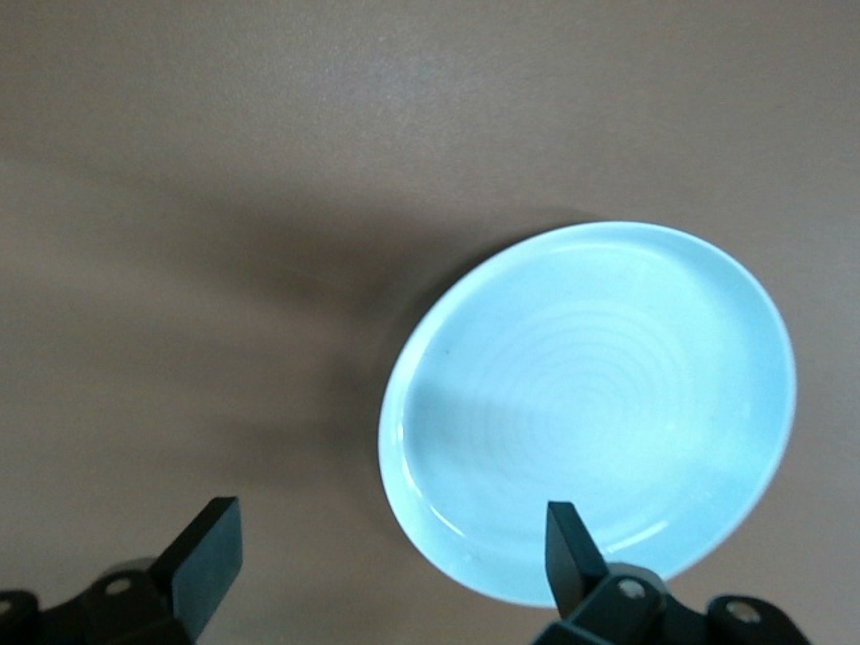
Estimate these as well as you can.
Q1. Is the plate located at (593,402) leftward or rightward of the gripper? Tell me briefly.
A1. Right!

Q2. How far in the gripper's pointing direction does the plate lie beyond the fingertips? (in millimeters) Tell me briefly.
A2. Around 75 mm forward.

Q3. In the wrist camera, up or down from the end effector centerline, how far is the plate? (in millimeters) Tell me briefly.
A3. Just 16 mm up.

